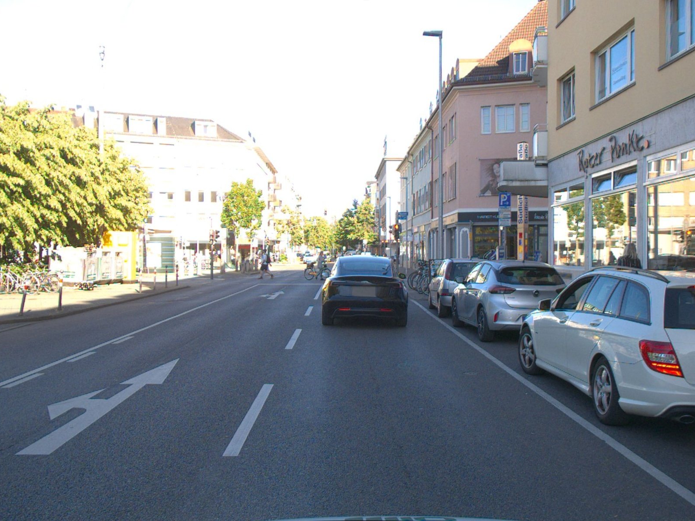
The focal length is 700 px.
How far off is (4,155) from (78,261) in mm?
5604

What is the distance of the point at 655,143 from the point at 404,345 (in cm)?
792

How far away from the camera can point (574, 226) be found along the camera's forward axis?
23.3 m

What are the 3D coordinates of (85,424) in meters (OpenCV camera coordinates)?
(-2.36, 1.41, 6.37)

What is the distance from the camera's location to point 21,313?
18989 millimetres

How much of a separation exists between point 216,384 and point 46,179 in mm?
22244

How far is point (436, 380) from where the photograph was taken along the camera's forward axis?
8666mm

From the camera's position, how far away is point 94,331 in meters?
14.5

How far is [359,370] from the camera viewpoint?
9332mm

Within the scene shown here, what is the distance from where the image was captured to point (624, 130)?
17.2 meters

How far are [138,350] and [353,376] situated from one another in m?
4.15

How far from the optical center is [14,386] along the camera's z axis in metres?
8.47

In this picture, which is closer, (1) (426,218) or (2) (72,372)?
(2) (72,372)

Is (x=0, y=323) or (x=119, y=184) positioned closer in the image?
(x=0, y=323)

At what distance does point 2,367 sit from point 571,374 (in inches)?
307

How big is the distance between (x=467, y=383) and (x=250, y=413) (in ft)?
9.74

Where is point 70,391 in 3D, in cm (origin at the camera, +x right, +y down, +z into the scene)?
(-311, 140, 796)

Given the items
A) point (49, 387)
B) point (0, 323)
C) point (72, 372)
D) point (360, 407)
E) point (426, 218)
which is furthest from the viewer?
point (426, 218)

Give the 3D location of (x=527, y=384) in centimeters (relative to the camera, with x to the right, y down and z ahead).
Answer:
(220, 143, 848)

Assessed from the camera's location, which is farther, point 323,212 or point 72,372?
point 323,212

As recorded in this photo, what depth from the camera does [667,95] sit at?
49.0ft

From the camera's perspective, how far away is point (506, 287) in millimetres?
12362

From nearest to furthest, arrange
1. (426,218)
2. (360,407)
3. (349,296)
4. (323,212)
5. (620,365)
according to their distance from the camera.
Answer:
1. (620,365)
2. (360,407)
3. (349,296)
4. (426,218)
5. (323,212)
